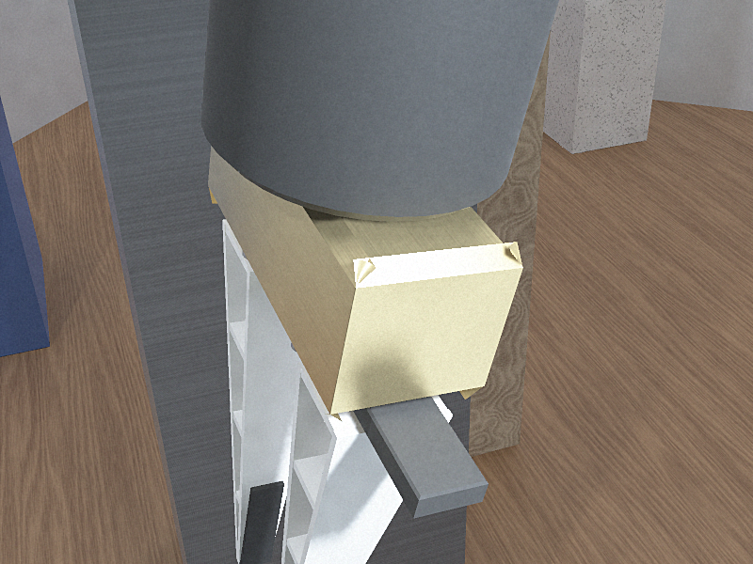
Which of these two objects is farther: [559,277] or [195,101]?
[559,277]

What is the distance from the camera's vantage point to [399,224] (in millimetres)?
171

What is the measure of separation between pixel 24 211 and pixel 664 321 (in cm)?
125.3

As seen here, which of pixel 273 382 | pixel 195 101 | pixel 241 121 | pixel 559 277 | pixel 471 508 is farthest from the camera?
pixel 559 277

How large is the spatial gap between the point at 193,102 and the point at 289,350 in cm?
42.4

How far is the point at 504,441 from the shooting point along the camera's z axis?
4.876 feet

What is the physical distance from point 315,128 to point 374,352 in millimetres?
42

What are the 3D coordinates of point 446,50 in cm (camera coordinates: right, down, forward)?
(1.1, -3.7, 15.0)

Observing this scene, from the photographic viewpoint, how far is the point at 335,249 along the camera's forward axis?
0.166m

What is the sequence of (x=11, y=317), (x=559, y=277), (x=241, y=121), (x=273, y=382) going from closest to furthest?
(x=241, y=121)
(x=273, y=382)
(x=11, y=317)
(x=559, y=277)

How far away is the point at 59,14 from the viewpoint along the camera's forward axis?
265.2 cm

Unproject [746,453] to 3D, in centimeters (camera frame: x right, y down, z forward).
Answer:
(58.5, 27.1, 147.4)

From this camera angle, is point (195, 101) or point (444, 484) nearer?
point (444, 484)

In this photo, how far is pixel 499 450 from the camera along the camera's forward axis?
4.904 ft

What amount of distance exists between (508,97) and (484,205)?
108.3 centimetres

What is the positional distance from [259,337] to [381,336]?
0.076 metres

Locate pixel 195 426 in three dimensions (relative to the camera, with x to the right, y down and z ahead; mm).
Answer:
(-150, 120, 773)

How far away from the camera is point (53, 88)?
105.67 inches

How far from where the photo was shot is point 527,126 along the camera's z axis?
1197mm

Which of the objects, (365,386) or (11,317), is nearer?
(365,386)

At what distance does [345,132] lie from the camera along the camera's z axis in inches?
6.16

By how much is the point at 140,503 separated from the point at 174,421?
2.359ft

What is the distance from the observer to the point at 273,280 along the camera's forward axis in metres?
0.197
